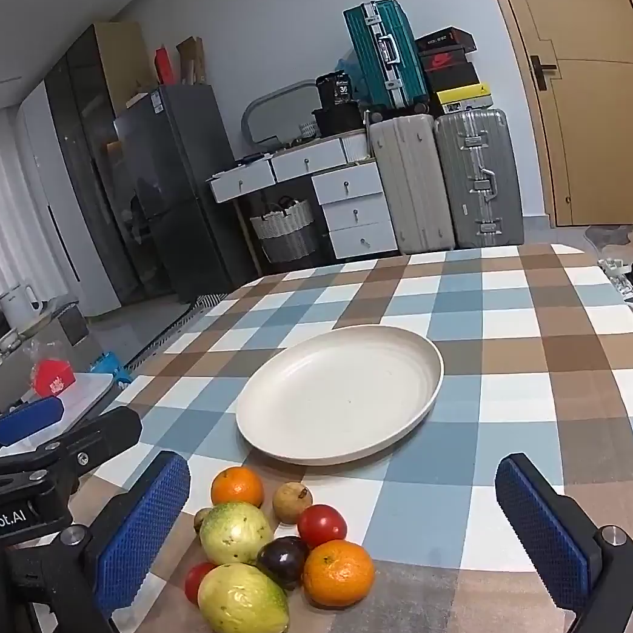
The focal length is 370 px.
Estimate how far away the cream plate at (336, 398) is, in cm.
33.9
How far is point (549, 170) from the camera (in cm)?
178.4
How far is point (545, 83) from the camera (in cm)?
148.2
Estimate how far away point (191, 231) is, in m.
2.11
